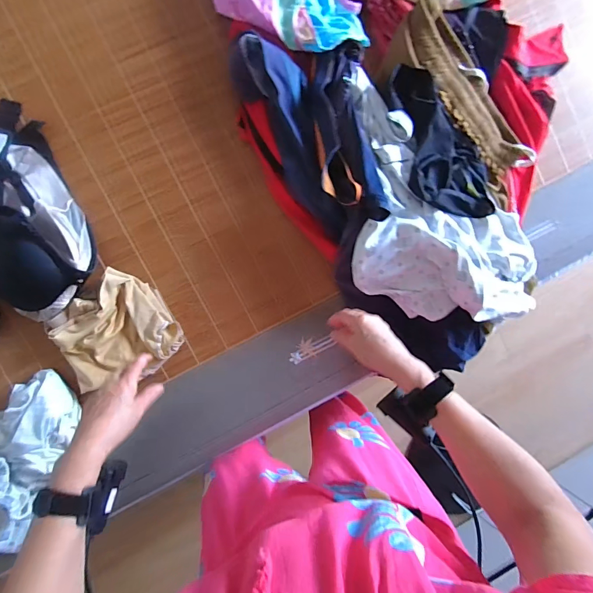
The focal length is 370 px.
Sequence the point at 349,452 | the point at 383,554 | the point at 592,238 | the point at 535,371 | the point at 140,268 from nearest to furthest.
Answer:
the point at 383,554 → the point at 349,452 → the point at 140,268 → the point at 592,238 → the point at 535,371

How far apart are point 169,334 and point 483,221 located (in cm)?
58.8

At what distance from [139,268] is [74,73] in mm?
348

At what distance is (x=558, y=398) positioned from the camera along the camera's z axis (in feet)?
5.09

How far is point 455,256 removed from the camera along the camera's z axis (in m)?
0.60

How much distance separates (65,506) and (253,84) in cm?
65.7

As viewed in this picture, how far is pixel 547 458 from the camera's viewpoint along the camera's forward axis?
154.6 centimetres

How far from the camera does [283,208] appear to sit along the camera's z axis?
2.231ft

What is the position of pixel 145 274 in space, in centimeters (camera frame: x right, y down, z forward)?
(-27.6, -4.0, 67.5)

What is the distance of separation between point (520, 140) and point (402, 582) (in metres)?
0.76

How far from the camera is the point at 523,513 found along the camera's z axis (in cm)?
34.6

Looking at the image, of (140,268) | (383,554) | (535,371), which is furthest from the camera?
(535,371)

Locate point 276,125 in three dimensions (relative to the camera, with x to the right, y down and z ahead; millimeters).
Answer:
(-35, -298, 641)

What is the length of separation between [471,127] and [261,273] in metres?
0.46

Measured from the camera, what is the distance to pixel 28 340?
67.0 cm

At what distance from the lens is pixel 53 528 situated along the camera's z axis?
1.200 ft

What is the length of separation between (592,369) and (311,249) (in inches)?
59.91

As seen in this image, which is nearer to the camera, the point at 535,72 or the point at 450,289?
the point at 450,289

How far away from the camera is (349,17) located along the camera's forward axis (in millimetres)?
647

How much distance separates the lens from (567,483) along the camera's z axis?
1725mm

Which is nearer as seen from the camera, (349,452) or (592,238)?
(349,452)

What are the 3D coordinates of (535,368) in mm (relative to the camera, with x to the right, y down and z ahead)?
(999, 301, 1541)
